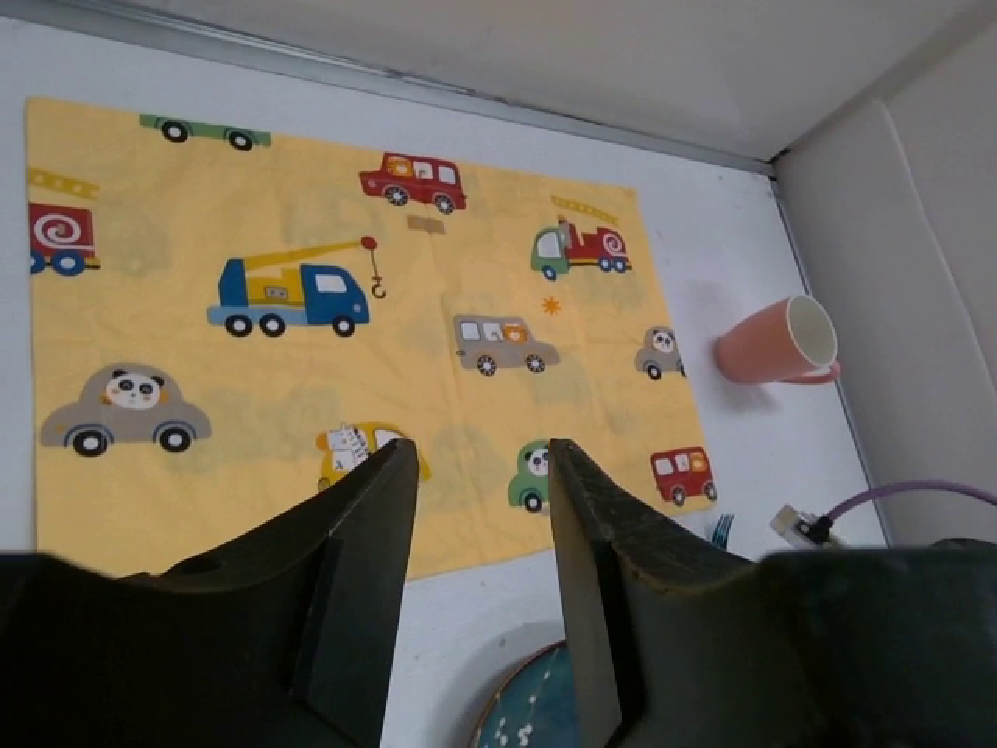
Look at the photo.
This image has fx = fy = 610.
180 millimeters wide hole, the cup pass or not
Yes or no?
Yes

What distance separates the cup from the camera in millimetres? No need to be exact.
618

